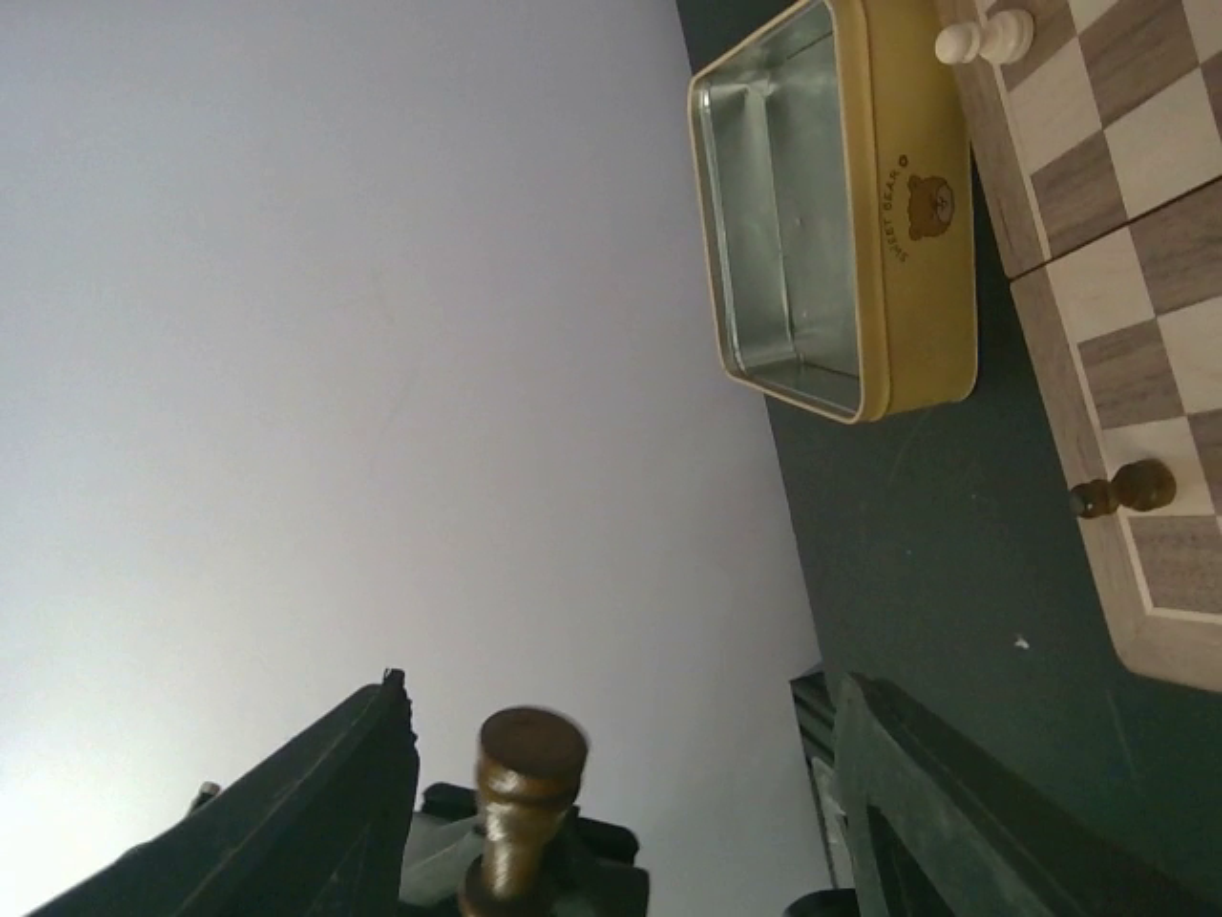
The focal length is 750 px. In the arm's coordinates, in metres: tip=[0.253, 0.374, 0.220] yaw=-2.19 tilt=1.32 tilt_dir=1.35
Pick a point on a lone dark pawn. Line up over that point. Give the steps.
Lone dark pawn: pixel (1125, 490)
Spot straight below the gripper: right of the image
Error right in the image ≈ -0.062 m
Error up in the image ≈ -0.084 m
Image right, in the arm's axes = (cos(yaw), sin(yaw)) = (cos(-2.19), sin(-2.19)) = (-0.580, -0.814)
Image up, in the arm's axes = (-sin(yaw), cos(yaw)) = (0.814, -0.580)
Move = error right × image right + error up × image up = -0.062 × (-0.580, -0.814) + (-0.084) × (0.814, -0.580) = (-0.032, 0.099) m
Target = tip + move = (0.253, 0.374) + (-0.032, 0.099) = (0.221, 0.473) m
Distance to move = √((-0.032)² + 0.099²) = 0.104 m
Lined up before moving (within 0.02 m)? 0.104 ≥ 0.02, so no
